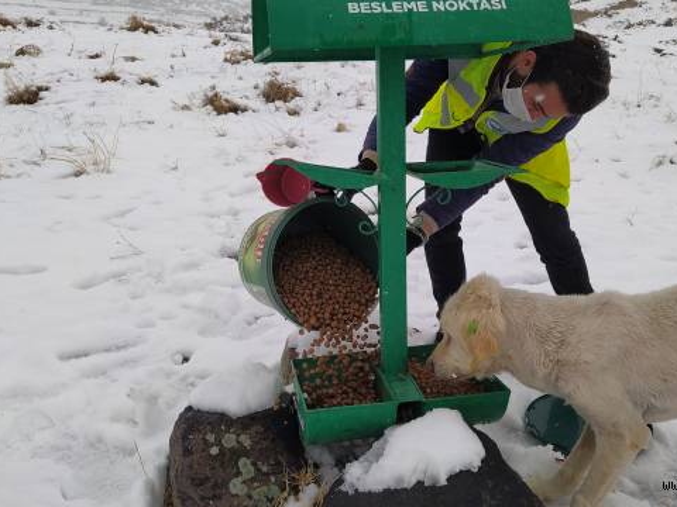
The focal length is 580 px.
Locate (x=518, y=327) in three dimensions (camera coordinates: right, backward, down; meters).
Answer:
(0.77, -2.44, 0.32)

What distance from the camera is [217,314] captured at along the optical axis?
411 cm

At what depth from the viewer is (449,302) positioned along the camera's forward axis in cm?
255

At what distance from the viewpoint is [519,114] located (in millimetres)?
2732

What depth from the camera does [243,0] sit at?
40468mm

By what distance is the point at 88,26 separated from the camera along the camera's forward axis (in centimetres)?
1539

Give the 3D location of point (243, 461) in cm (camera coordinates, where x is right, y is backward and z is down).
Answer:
(-42, -260, 93)

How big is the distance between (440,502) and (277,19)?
1.80 meters

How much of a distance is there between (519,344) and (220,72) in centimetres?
983

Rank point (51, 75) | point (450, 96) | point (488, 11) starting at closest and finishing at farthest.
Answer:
1. point (488, 11)
2. point (450, 96)
3. point (51, 75)

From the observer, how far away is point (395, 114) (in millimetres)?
2402

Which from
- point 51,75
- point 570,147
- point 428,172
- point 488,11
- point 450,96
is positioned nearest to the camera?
point 488,11

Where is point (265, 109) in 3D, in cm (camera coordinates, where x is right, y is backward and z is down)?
(-115, -924, -230)

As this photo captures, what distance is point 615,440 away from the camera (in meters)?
2.30

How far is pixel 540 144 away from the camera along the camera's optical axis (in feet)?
9.39

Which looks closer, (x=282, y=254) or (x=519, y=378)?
(x=519, y=378)

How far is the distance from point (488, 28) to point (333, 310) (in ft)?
4.64

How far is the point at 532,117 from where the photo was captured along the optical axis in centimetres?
272

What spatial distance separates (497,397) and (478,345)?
0.40 meters

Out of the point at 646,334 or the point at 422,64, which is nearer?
the point at 646,334

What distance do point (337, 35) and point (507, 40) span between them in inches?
25.3

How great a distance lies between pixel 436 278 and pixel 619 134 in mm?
5808

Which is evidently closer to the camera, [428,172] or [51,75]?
[428,172]
